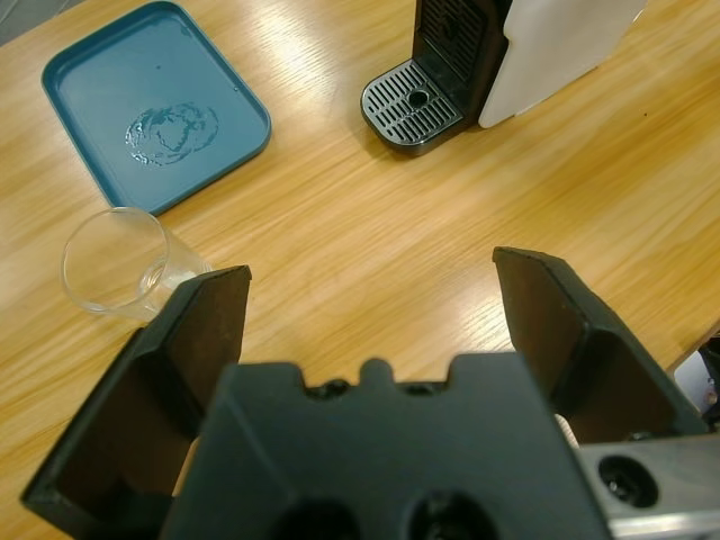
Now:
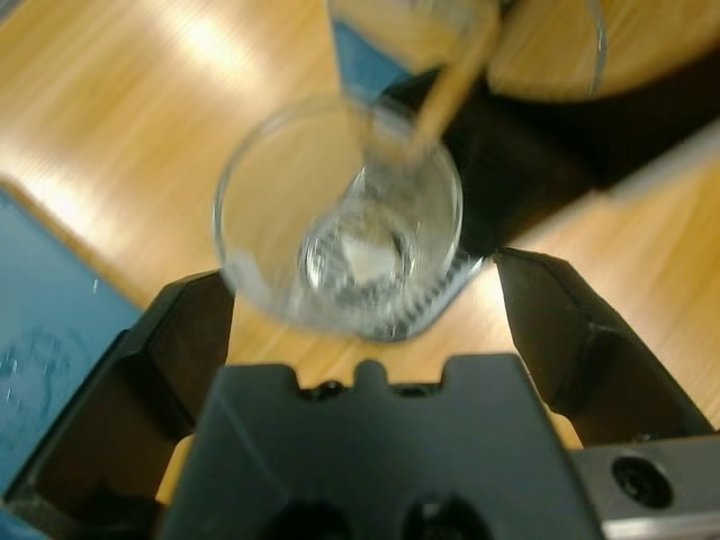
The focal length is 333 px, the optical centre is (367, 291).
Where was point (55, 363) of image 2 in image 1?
[196, 123]
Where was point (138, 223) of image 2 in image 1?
[269, 65]
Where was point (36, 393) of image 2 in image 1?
[177, 135]
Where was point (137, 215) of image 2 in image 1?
[269, 61]
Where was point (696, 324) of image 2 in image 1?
[578, 194]
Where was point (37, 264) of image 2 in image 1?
[201, 70]
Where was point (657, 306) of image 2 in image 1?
[556, 179]
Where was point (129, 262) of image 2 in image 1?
[257, 84]
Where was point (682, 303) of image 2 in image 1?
[571, 181]
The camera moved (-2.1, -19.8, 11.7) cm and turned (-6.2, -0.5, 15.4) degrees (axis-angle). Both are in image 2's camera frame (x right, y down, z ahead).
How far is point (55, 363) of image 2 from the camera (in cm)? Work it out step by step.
In image 1: (196, 123)
Lens distortion: small
With the camera's turn undone = (196, 123) rotated by (6.2, 0.5, -15.4) degrees = (145, 132)
Shift in y = 132 - 363 = -231 px
Pixels from centre = 132 - 291 = -159 px
Depth = (focal length * move down - pixels from centre * move ahead) / shift = (333 * (-19.8) - (-159) * 11.7) / (-231) = (-6593.4 - (-1860.3)) / (-231) = -4733.1 / (-231) = 20.5 cm
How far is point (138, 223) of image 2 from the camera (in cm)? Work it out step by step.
In image 1: (269, 65)
Lens distortion: small
With the camera's turn undone = (269, 65) rotated by (6.2, 0.5, -15.4) degrees = (199, 47)
Shift in y = 47 - 223 = -176 px
Pixels from centre = 47 - 291 = -244 px
Depth = (focal length * move down - pixels from centre * move ahead) / shift = (333 * (-19.8) - (-244) * 11.7) / (-176) = (-6593.4 - (-2854.8)) / (-176) = -3738.6 / (-176) = 21.2 cm
